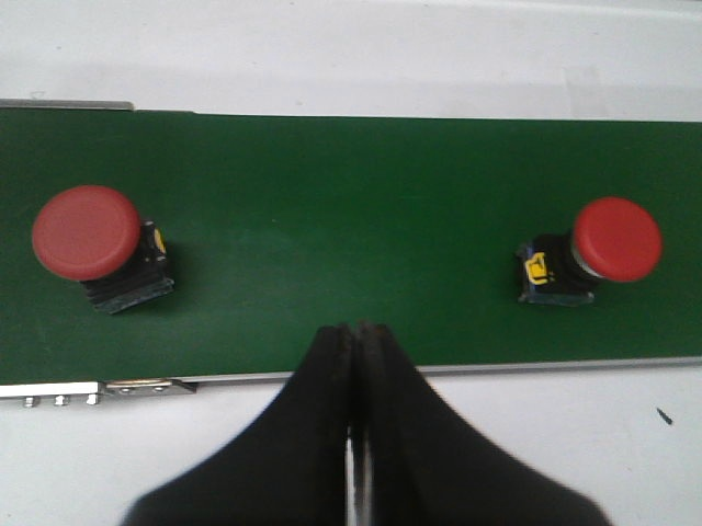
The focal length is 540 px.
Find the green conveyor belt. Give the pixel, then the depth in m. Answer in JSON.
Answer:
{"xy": [351, 197], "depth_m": 0.304}

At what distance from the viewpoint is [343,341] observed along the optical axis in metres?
0.11

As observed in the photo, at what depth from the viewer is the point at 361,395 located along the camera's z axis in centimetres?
10.5

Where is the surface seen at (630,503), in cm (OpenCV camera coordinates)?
(17.2, 16.4, 33.5)

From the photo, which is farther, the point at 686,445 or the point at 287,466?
the point at 686,445

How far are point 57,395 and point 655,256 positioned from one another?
277mm

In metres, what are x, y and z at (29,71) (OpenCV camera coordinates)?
(-0.226, -0.117, 0.380)

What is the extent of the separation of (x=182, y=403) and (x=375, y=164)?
0.18 m

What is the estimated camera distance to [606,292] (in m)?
0.30

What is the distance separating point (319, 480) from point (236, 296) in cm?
22.3

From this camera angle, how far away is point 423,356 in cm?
27.9

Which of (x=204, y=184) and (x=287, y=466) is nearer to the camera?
(x=287, y=466)

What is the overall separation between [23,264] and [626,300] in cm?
32.0

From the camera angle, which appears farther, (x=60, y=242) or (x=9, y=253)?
(x=9, y=253)

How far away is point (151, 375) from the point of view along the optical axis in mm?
262

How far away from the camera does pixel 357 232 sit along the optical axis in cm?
29.8

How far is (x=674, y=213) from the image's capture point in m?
0.32

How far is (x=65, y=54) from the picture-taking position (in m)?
0.39
